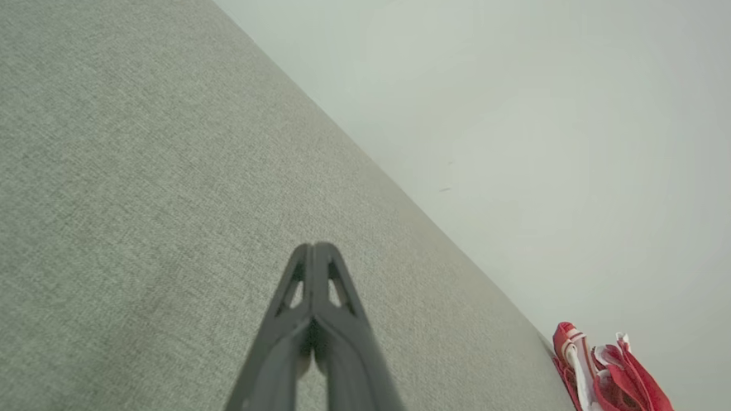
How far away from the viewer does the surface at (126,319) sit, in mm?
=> Roughly 127 mm.
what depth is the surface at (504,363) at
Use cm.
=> Depth: 36 cm.
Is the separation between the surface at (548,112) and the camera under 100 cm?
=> Yes.
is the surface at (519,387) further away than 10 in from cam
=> Yes.
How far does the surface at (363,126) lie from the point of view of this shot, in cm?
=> Close to 57 cm.
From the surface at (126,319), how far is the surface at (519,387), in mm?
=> Close to 333 mm.
